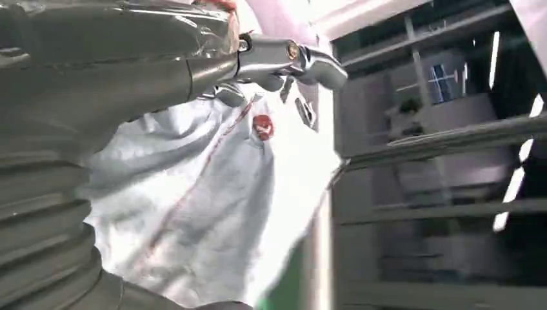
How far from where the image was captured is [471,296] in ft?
5.91

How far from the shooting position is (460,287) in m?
1.86

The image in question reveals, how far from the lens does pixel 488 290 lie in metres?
1.76

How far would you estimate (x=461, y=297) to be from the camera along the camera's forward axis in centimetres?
183.2

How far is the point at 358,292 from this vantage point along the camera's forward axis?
7.341 ft

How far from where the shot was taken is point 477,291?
1.79 metres
